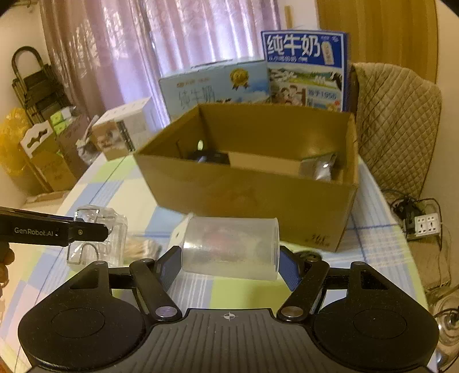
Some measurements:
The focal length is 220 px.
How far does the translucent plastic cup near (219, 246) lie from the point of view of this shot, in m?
0.137 m

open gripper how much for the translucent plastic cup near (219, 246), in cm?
4.2 cm

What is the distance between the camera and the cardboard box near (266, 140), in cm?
45.0 cm

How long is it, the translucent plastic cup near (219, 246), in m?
0.064 m

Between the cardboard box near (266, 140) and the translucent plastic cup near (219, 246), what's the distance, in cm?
36.2 cm

